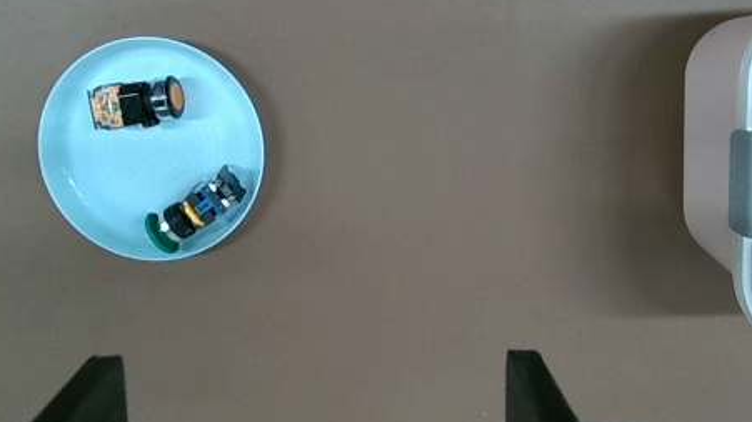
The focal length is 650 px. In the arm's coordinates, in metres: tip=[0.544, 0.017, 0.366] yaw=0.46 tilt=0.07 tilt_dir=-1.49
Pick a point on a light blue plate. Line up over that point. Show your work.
Light blue plate: pixel (109, 179)
Where the gripper would land: (360, 125)
Gap right in the image: about -0.213 m
Gap up in the image: about -0.042 m
Image right, in the arm's axes = (cos(yaw), sin(yaw)) = (cos(0.46), sin(0.46)) = (0.896, 0.444)
Image up, in the arm's axes = (-sin(yaw), cos(yaw)) = (-0.444, 0.896)
Move = gap right * image right + gap up * image up = -0.213 * (0.896, 0.444) + (-0.042) * (-0.444, 0.896) = (-0.172, -0.132) m
Goal = tip + move = (0.544, 0.017) + (-0.172, -0.132) = (0.372, -0.115) m
Length of the move = sqrt((-0.172)^2 + (-0.132)^2) = 0.217 m
Lined up to begin with (within 0.02 m)? 0.217 >= 0.02, so no
